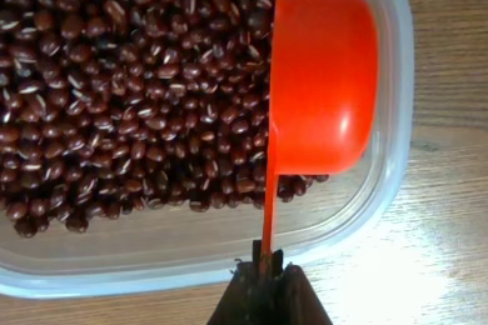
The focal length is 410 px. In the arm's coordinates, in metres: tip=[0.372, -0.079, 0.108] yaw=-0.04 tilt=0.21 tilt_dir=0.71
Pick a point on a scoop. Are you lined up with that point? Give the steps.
Scoop: pixel (323, 81)
Spot straight below the gripper: (250, 175)
Gap right in the image ≈ 0.014 m
Gap up in the image ≈ 0.046 m
Image right, in the arm's axes = (cos(yaw), sin(yaw)) = (cos(-0.04), sin(-0.04)) = (0.999, -0.040)
Image up, in the arm's axes = (-sin(yaw), cos(yaw)) = (0.040, 0.999)
Move = gap right × image right + gap up × image up = 0.014 × (0.999, -0.040) + 0.046 × (0.040, 0.999) = (0.016, 0.045) m
Goal = tip + move = (0.372, -0.079) + (0.016, 0.045) = (0.388, -0.034) m
Length of the move = √(0.016² + 0.045²) = 0.048 m
Lined up (within 0.02 m)? 0.048 ≥ 0.02, so no
